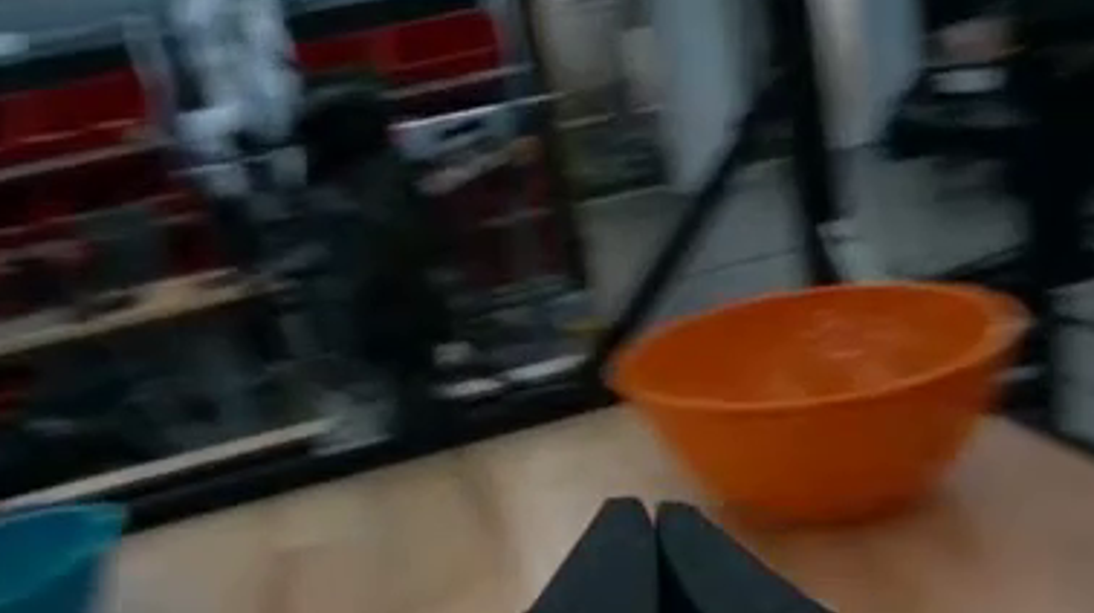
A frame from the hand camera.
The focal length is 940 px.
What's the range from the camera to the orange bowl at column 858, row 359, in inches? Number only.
23.6
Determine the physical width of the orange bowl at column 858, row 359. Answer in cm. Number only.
18.1
